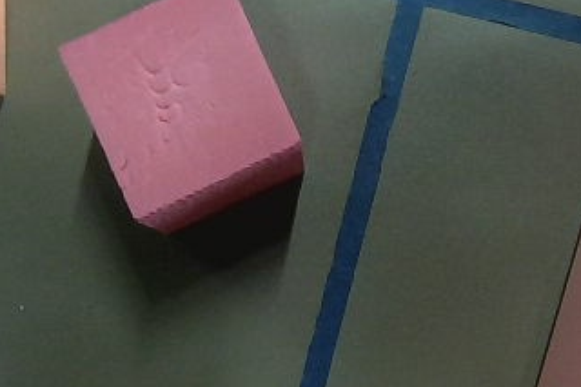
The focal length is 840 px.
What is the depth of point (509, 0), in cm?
32.9
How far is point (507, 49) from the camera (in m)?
0.329
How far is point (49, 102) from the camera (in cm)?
33.4
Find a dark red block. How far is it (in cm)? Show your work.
Location: (184, 100)
Opposite edges: (101, 143), (270, 67)
Apparent size = sqrt((270 - 101)**2 + (143 - 67)**2) = 185 px
True size ~ 6.1 cm
Distance = focal length * true size / apparent size = 840 * 6.1 / 185 = 27.7 cm
